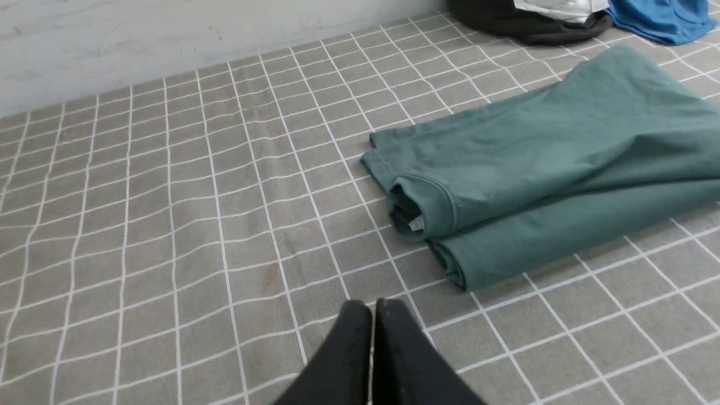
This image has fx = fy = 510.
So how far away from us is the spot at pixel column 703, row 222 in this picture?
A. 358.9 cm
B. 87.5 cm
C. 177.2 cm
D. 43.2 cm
D
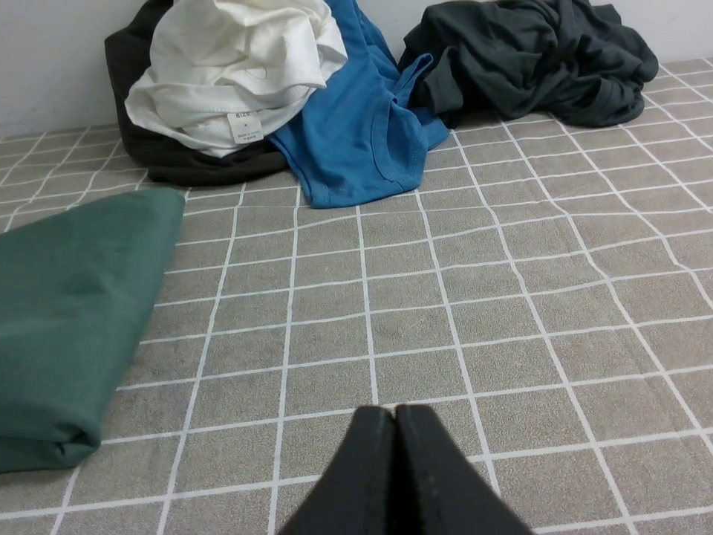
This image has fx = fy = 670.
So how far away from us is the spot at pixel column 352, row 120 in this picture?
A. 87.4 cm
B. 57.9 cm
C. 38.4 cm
B
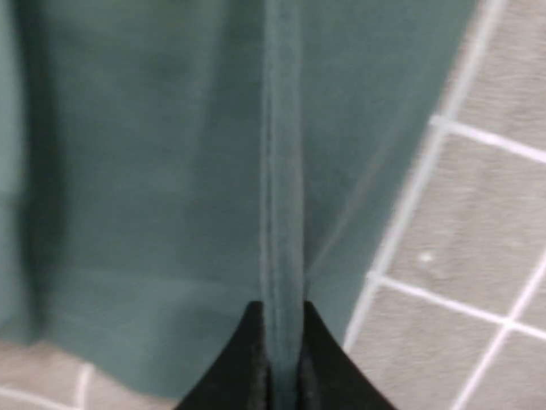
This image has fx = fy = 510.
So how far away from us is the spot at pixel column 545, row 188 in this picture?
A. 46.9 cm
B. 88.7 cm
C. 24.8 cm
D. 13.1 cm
D
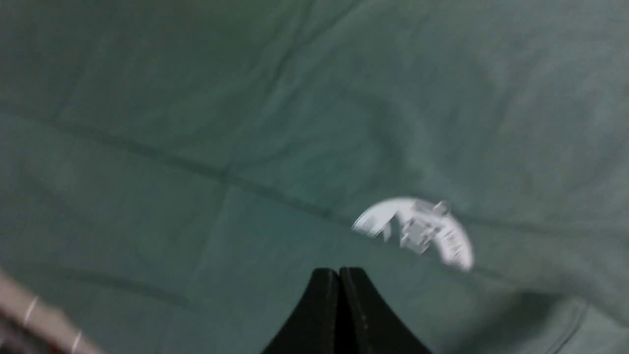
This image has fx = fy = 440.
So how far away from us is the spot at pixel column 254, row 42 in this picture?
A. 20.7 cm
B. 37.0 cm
B
